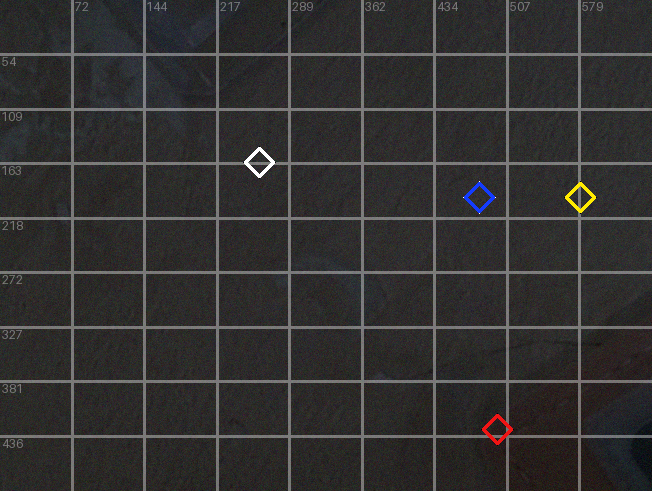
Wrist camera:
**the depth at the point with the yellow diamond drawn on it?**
~10.4 cm

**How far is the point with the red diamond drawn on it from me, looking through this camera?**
~10.1 cm

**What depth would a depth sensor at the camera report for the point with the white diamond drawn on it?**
~11.0 cm

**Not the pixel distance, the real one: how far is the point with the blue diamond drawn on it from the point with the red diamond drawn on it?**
~3.0 cm

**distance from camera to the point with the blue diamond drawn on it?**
~10.6 cm

